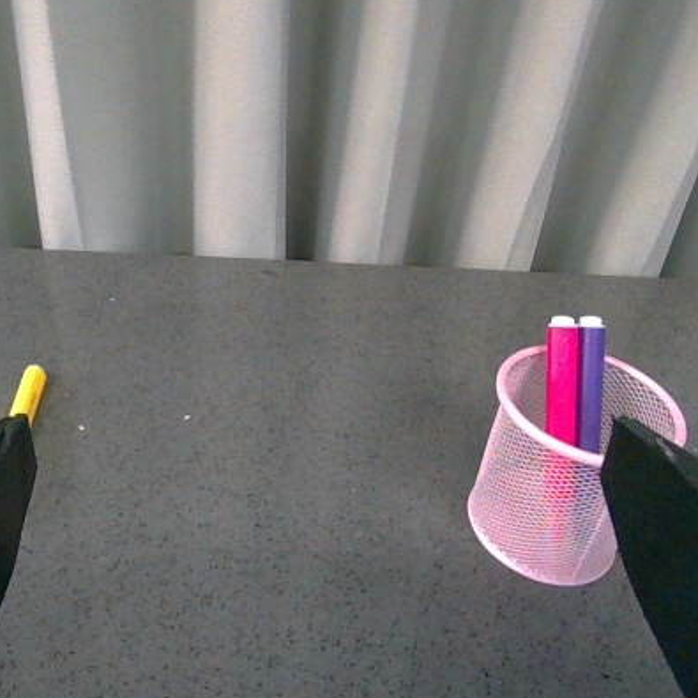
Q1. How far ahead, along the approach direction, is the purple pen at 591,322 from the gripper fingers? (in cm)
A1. 22.9 cm

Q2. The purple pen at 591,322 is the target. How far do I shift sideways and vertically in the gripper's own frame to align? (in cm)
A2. 16.9 cm to the right / 12.3 cm down

